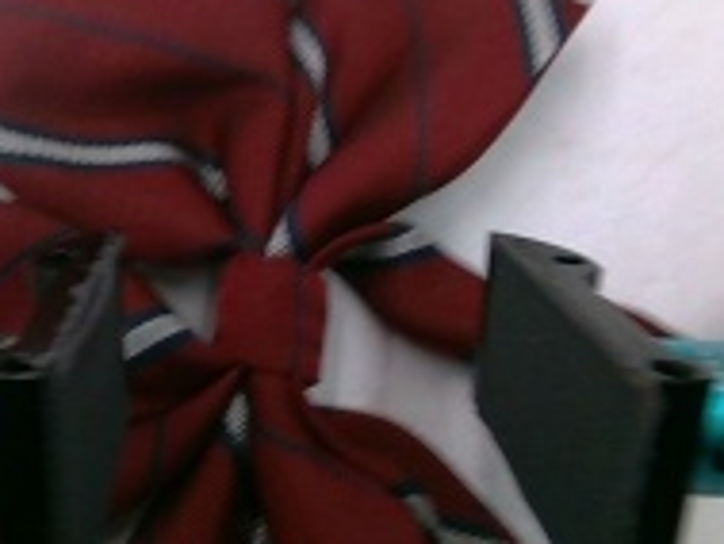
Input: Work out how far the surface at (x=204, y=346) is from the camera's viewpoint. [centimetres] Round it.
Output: 11
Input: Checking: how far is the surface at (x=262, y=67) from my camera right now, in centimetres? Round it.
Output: 12
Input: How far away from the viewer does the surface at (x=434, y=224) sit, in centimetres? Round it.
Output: 13
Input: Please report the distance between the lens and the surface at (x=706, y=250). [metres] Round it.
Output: 0.13
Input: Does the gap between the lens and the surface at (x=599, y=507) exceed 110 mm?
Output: no
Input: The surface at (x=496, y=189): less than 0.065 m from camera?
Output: no
